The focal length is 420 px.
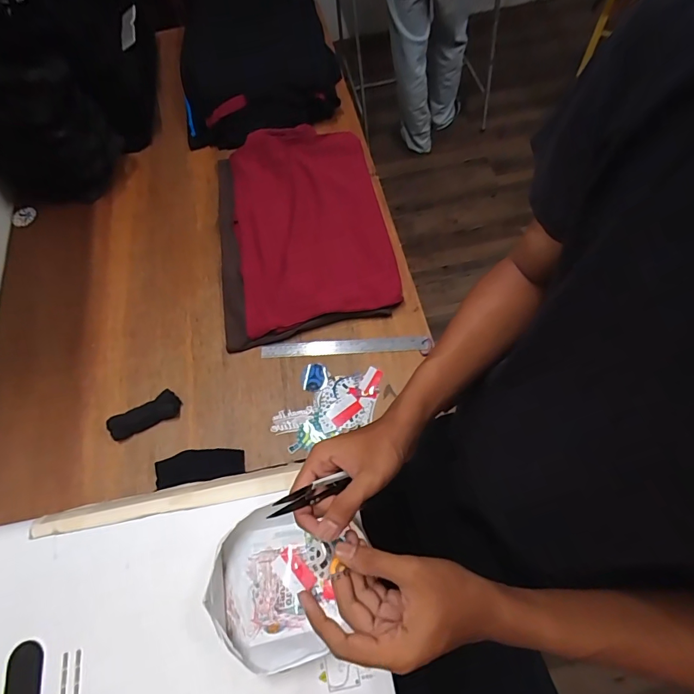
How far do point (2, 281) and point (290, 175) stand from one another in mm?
736

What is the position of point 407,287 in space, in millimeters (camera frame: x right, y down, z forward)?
(127, -124, 874)

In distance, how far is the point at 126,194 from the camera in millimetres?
1017

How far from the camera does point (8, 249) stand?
103.6cm

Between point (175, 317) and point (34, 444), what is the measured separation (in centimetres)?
35.0

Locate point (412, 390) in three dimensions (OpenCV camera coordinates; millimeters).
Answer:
(66, 44, 424)

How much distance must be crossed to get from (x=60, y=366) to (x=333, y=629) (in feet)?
2.767

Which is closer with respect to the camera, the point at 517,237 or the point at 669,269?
the point at 669,269

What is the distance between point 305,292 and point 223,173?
43.2 cm

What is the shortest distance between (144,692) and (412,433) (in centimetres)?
44.3

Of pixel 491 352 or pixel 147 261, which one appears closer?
pixel 491 352

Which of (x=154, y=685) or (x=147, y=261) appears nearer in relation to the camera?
(x=154, y=685)

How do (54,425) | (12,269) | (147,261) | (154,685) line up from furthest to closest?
(12,269), (147,261), (54,425), (154,685)

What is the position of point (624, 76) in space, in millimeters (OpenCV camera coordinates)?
(243, -236, 366)

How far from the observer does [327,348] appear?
32.87 inches

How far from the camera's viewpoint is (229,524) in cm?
55.1

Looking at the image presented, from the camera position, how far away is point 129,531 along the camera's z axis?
1.819 feet

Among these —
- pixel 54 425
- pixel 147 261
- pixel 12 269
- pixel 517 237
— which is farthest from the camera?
pixel 517 237

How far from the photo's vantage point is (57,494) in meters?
0.758

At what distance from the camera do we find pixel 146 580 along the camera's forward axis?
0.531 metres

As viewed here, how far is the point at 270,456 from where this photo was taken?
2.471 feet

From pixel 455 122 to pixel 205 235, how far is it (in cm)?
182.0

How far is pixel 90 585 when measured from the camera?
531 mm
